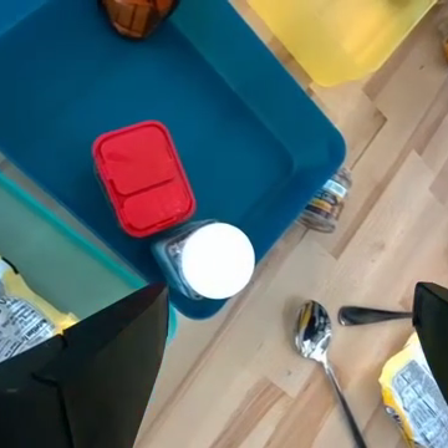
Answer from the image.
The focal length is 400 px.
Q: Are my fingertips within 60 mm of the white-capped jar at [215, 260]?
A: No.
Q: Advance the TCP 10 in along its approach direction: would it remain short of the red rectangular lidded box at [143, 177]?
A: No.
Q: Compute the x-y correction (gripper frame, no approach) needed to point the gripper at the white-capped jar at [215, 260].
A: Left: 35 mm; down: 43 mm.
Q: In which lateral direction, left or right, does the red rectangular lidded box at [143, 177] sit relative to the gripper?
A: Left.
